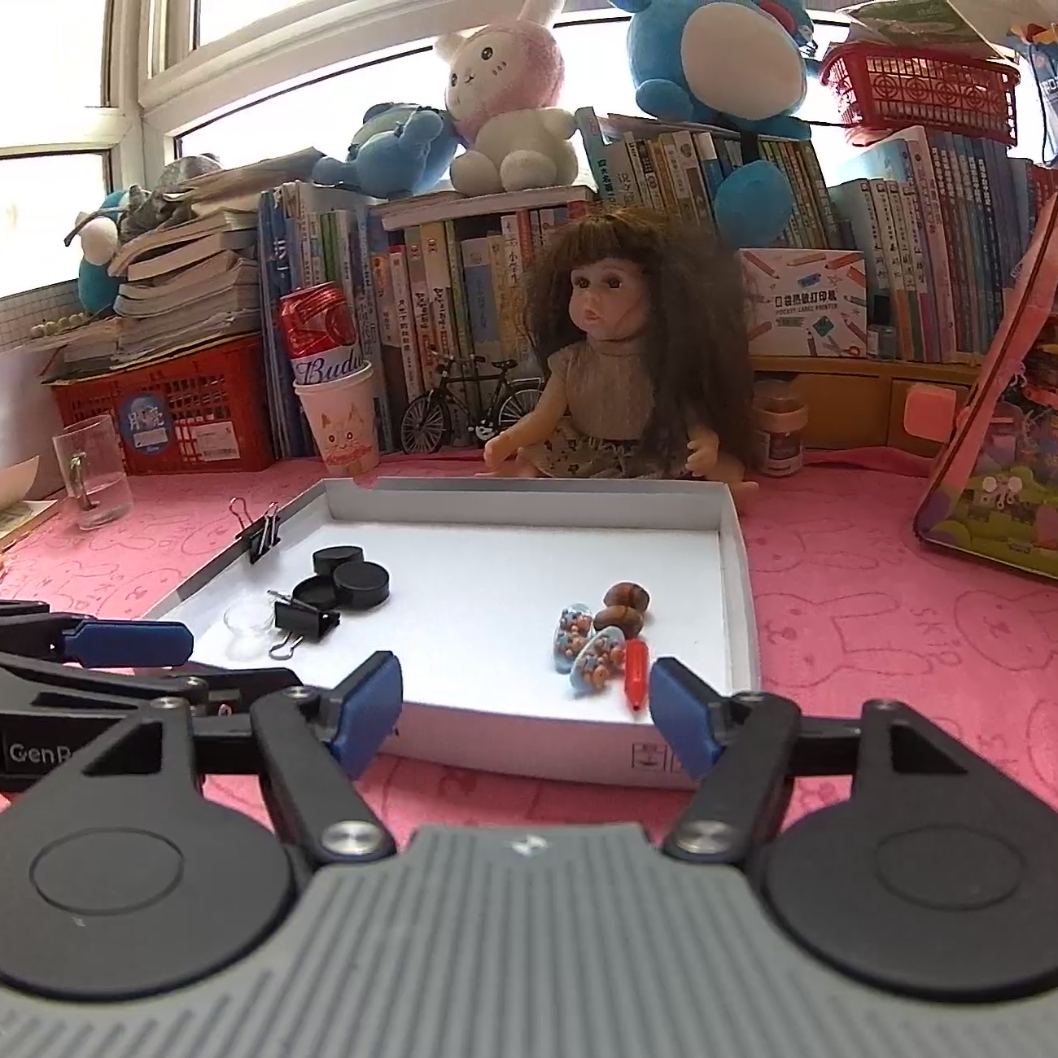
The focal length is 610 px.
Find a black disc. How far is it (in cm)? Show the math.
Pixel: (360, 582)
Edge pixels: (334, 585), (388, 585)
Size in pixels = 388 − 334 = 54 px
True size ≈ 3.1 cm
Depth = focal length × true size ÷ size in pixels = 610 × 3.1 ÷ 54 = 35.0 cm
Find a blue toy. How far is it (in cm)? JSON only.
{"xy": [400, 152], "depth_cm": 53.3}
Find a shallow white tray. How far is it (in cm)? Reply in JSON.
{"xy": [487, 560], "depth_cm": 37.9}
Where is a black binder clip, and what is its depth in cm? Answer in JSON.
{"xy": [260, 534], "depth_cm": 36.8}
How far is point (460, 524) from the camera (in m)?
0.432
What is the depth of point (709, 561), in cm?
35.5
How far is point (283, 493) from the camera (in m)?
0.543
